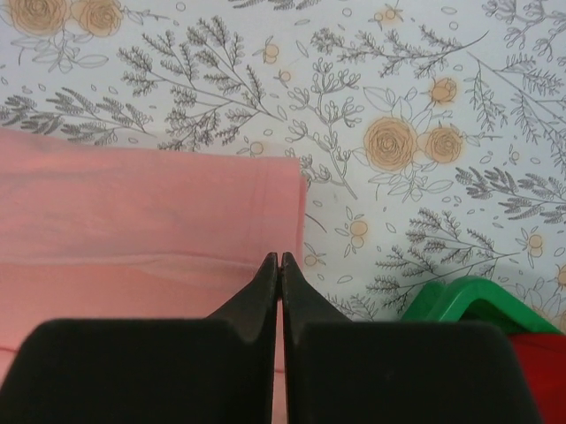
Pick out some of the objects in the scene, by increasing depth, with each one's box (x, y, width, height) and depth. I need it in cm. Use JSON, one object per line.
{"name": "red object", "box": [509, 333, 57, 91], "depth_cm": 18.5}
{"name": "green plastic container", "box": [401, 276, 160, 58], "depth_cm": 19.8}
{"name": "pink cloth", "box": [0, 130, 305, 252], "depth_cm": 22.4}

